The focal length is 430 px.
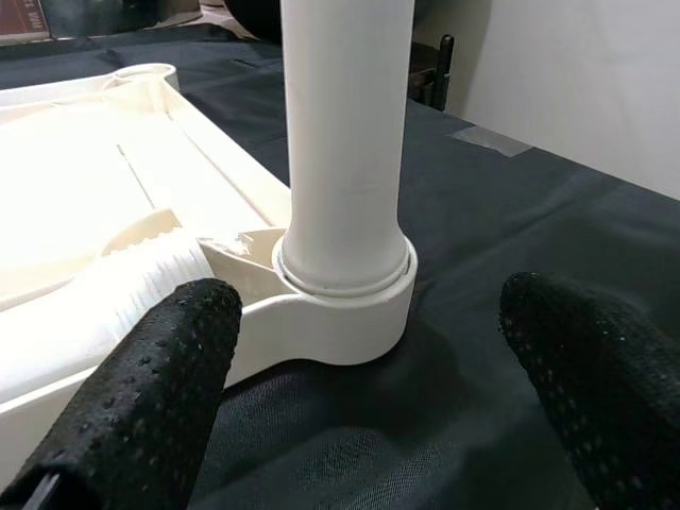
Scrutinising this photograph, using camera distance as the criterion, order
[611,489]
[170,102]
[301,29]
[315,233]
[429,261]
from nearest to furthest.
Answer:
1. [611,489]
2. [301,29]
3. [315,233]
4. [429,261]
5. [170,102]

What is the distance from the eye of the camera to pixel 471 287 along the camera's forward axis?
0.811ft

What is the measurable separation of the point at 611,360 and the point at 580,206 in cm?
28.6

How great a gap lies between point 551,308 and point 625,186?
32.4cm

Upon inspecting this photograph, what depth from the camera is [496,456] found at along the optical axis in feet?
0.550

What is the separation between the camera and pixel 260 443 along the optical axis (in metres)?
0.170

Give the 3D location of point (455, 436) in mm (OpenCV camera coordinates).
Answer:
(45, 73, 174)

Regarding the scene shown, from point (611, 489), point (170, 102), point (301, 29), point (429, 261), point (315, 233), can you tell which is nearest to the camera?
point (611, 489)

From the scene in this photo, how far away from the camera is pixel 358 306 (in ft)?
0.579

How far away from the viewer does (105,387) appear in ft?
0.197

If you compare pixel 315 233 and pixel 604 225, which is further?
pixel 604 225

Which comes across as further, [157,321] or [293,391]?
[293,391]

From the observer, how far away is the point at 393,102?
0.142m

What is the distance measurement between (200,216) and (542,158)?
0.293 meters

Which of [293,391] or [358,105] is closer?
[358,105]

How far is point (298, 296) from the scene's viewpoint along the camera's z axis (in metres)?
0.176

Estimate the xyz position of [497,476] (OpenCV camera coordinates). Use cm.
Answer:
(5.8, 8.4, 16.3)

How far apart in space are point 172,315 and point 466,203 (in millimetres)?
277

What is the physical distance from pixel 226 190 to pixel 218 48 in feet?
1.884

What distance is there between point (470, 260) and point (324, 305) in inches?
4.96

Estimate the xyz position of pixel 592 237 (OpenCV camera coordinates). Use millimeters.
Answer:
(165, -11, 286)

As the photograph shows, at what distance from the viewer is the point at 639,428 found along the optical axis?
61mm

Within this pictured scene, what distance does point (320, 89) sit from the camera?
13.5 cm
